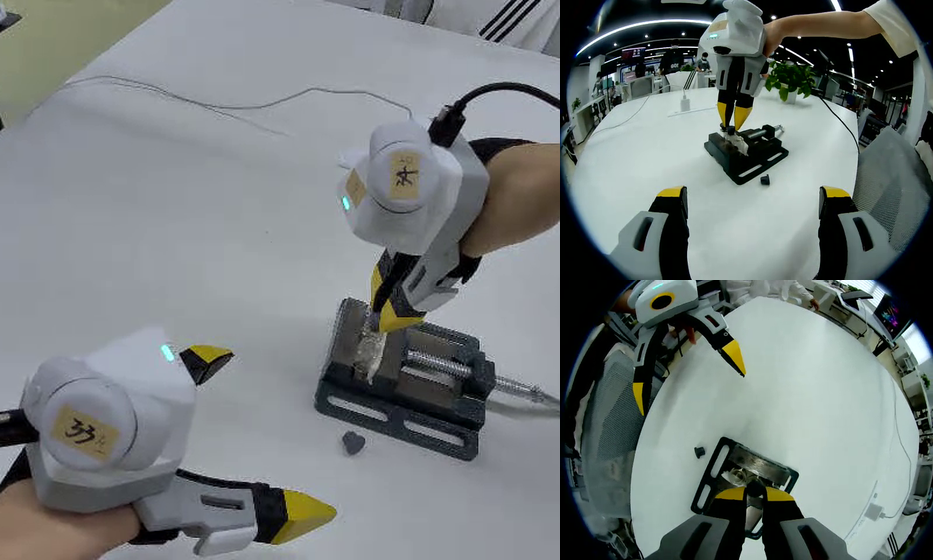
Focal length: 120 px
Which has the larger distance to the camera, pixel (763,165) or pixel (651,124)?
pixel (651,124)

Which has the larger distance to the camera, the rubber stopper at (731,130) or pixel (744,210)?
rubber stopper at (731,130)

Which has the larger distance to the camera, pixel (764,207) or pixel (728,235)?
pixel (764,207)

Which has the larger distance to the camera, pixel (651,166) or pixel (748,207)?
pixel (651,166)

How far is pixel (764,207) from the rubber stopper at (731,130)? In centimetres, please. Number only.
14.1

